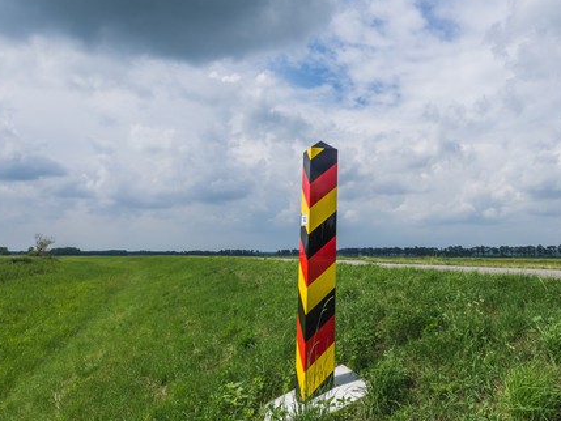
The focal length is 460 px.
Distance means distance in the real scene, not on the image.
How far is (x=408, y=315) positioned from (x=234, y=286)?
11.6m

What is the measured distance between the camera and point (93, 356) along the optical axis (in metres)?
12.6

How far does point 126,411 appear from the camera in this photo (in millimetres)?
7255

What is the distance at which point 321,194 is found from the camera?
502cm

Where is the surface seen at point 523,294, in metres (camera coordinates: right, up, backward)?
(3.69, -1.30, -6.46)

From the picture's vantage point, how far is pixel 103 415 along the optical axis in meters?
7.31

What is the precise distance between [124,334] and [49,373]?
2.44 metres

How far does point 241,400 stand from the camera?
5.75 metres

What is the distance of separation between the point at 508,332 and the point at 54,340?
15757 mm

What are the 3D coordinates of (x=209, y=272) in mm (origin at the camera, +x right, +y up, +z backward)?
(-3756, -3531, -27084)

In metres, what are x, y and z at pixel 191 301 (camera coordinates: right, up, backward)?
(-2.96, -3.20, -16.94)

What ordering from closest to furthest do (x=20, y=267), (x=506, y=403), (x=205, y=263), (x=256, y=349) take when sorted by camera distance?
(x=506, y=403) → (x=256, y=349) → (x=205, y=263) → (x=20, y=267)

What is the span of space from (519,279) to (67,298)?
25.5 metres

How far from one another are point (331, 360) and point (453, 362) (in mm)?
1352

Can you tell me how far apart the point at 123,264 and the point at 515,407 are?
7644cm

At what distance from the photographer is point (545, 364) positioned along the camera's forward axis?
13.2ft

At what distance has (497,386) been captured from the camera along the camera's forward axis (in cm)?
407

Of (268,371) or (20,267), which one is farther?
(20,267)

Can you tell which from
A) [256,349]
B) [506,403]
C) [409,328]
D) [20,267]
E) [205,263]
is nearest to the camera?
[506,403]

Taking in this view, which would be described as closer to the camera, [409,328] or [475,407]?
[475,407]

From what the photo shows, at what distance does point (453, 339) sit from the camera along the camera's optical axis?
527 centimetres

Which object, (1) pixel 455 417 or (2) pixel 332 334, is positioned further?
(2) pixel 332 334

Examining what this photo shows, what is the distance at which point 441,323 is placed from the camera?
235 inches
